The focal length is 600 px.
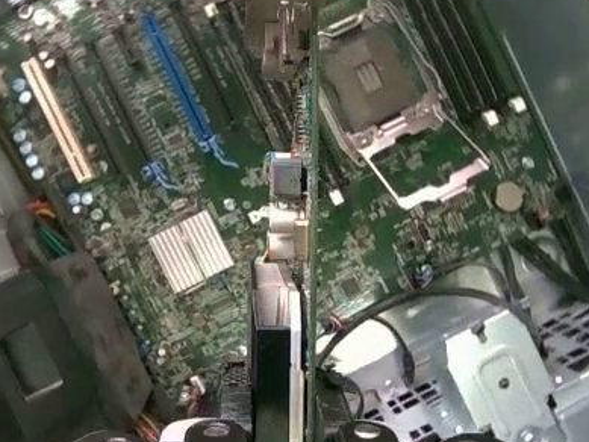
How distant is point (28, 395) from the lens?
0.25 meters

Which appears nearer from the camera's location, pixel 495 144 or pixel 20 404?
pixel 20 404

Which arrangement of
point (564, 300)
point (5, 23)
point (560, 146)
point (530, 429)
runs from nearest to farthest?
point (530, 429) < point (5, 23) < point (560, 146) < point (564, 300)

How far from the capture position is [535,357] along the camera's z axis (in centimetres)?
33.8

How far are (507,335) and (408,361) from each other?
0.10m

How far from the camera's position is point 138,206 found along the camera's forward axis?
1.279ft

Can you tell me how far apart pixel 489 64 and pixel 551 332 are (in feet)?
0.60

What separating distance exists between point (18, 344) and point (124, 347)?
0.09m

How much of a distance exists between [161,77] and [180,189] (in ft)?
0.25

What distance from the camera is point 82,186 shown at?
38.4cm

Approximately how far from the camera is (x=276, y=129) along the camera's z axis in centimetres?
39.1

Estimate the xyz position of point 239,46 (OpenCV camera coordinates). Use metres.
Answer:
(-0.036, -0.116, 0.389)

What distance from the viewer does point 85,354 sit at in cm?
28.6

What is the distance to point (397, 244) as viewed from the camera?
41.0 centimetres

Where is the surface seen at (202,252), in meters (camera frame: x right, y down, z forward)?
(-0.061, 0.020, 0.390)

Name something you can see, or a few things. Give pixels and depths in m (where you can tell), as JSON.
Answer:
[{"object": "grey drive cage", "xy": [495, 376], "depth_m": 0.336}, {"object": "CPU socket", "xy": [389, 91], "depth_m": 0.401}, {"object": "gpu", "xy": [283, 286]}]

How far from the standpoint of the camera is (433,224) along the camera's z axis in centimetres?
41.1

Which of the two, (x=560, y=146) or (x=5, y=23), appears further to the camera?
(x=560, y=146)
